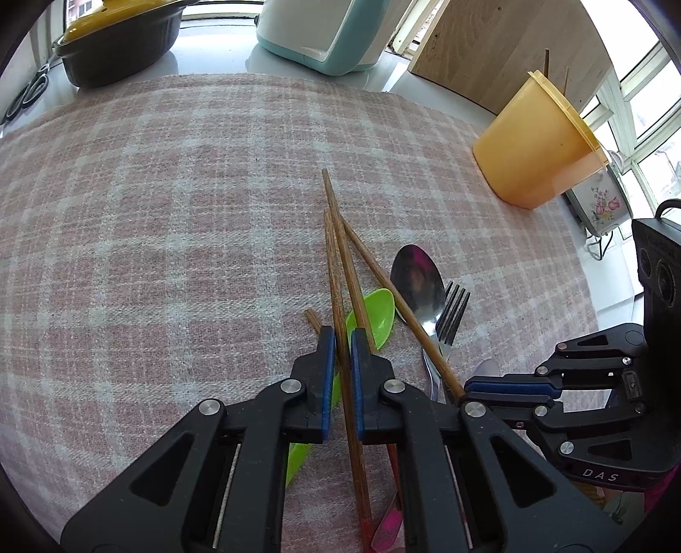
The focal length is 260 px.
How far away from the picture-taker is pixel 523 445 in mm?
46

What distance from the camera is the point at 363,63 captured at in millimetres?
239

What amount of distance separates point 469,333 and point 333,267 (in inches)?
4.30

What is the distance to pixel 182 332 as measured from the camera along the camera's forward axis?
0.353 feet

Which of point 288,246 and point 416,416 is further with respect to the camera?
point 288,246

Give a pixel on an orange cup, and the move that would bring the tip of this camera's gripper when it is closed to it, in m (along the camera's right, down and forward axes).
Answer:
[536, 144], offset (0.195, -0.159, 0.055)

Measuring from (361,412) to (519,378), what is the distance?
10.6cm

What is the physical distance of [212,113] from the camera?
0.526 ft

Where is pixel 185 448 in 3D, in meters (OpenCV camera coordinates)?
(-0.043, 0.049, 0.050)

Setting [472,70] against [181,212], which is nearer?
[181,212]

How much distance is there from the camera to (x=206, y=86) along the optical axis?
0.17 metres

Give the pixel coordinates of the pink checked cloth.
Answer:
(170,212)

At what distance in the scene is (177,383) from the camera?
0.10 meters

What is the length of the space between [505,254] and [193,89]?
329 millimetres

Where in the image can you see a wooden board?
(502, 46)

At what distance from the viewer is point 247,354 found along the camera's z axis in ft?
0.38

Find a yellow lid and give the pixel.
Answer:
[113,17]

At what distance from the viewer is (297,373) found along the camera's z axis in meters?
0.09

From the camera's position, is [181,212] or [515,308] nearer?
[181,212]

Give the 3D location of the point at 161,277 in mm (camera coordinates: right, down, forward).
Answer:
(-93, 5, 112)

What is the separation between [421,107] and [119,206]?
32.9cm
